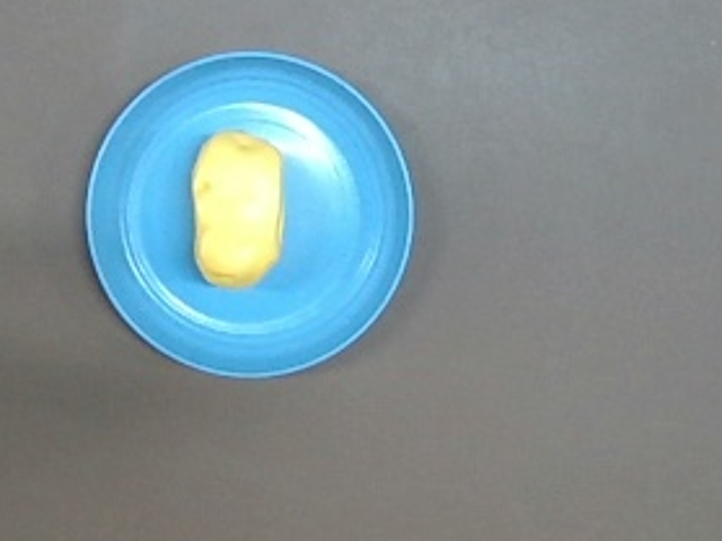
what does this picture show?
it shows a yellow, potato-like object on a blue plate, seen from above on a grey surface.
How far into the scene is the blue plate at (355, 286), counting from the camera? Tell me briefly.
From the viewpoint of this photo, the blue plate at (355, 286) is 24.4 inches away.
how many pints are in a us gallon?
there are 8 pints in a us gallon.
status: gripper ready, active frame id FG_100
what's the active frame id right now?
it's FG_100
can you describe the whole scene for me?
a round blue plate sits on a plain grey surface, with a lumpy yellow object that looks like a potato resting on it. the rest of the surface is empty, and some light is reflecting off the plate.
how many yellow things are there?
there's one yellow thing.
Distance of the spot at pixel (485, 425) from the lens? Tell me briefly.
The range from the camera to the spot at pixel (485, 425) is 25.8 inches.
